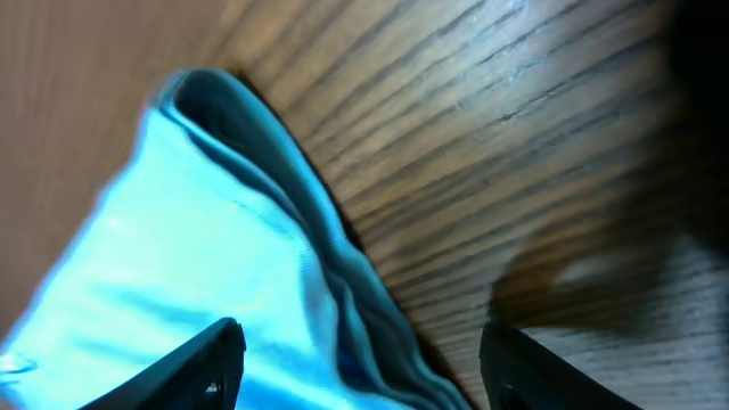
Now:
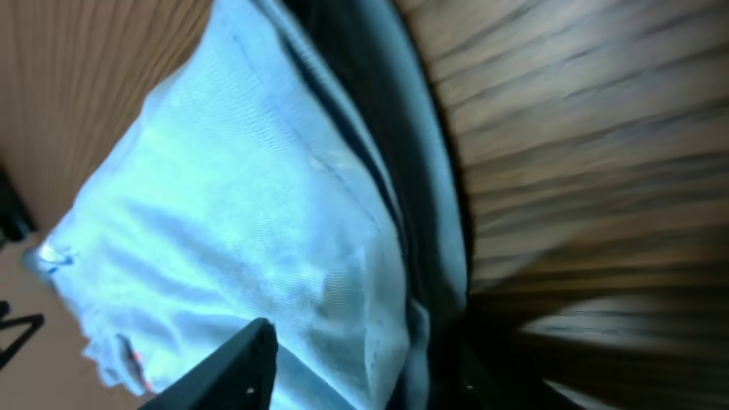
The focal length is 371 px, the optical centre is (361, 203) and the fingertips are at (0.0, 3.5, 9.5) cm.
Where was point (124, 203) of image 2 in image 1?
[87, 289]
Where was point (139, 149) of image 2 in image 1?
[95, 234]
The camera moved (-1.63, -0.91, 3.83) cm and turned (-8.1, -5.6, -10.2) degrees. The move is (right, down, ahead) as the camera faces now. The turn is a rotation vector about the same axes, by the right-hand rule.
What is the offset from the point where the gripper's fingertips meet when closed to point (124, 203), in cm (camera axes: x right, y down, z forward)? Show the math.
In image 1: (87, 289)
Lens distortion: small, but the parallax is too slight for a reliable depth
Depth ~ 18.8 cm
Right of the camera = (x - centre x) * depth / focal length = (124 - 361) * 18.8 / 371 = -12.0 cm
Down from the camera = (y - centre y) * depth / focal length = (203 - 203) * 18.8 / 371 = 0.0 cm
Offset = (right, down, depth) - fingertips = (-12.0, 0.0, 18.8) - (0.0, 3.5, 9.5) = (-12.0, -3.5, 9.3) cm
Is that point where the fingertips would close? no
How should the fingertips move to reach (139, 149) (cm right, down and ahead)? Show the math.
In image 1: (95, 234)
Lens distortion: small, but the parallax is too slight for a reliable depth
Depth ~ 15.4 cm
Right of the camera = (x - centre x) * depth / focal length = (139 - 361) * 15.4 / 371 = -9.2 cm
Down from the camera = (y - centre y) * depth / focal length = (149 - 203) * 15.4 / 371 = -2.2 cm
Offset = (right, down, depth) - fingertips = (-9.2, -2.2, 15.4) - (0.0, 3.5, 9.5) = (-9.2, -5.7, 5.9) cm
Is that point where the fingertips would close? no
